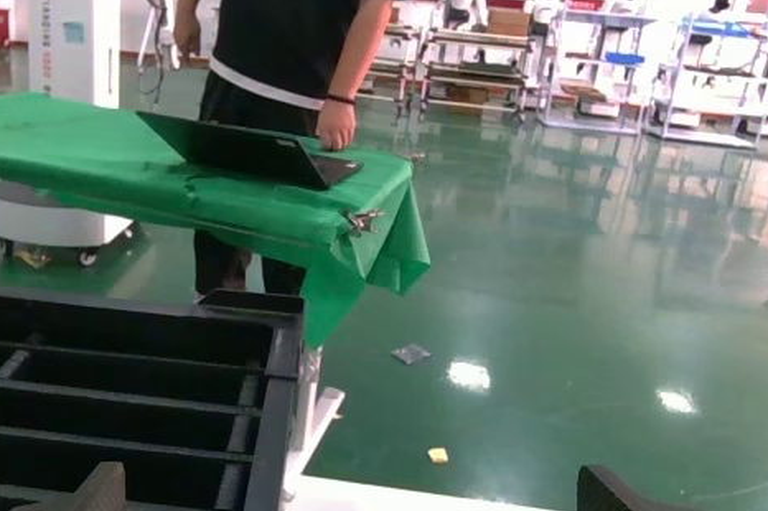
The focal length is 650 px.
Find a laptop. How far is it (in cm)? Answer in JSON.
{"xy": [259, 154], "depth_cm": 112.5}
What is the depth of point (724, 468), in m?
1.65
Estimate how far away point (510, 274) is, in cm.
275.5
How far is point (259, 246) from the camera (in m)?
1.14
